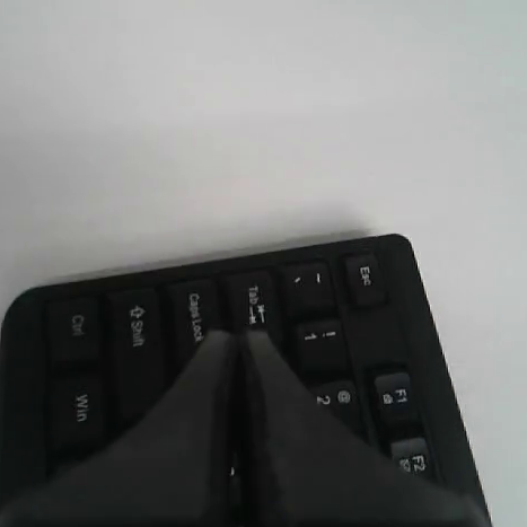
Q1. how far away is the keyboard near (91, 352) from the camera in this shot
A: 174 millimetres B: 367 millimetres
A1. A

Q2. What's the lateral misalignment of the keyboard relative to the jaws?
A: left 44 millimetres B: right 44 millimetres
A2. A

